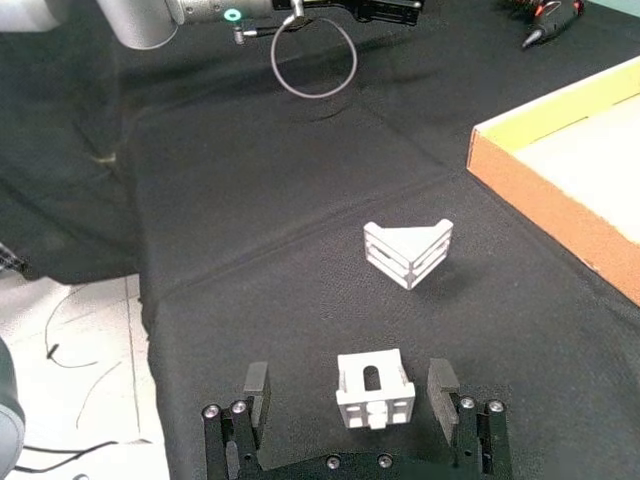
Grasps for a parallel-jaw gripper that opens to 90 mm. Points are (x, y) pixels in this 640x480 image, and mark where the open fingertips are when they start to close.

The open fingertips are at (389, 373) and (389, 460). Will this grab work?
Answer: Yes

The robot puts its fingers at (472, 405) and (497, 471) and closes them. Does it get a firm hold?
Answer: No

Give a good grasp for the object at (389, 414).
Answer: [[372, 387], [382, 448]]

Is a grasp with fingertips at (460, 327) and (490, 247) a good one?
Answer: No

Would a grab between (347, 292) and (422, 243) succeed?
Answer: No

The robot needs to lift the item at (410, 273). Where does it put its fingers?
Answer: [[350, 248], [464, 258]]

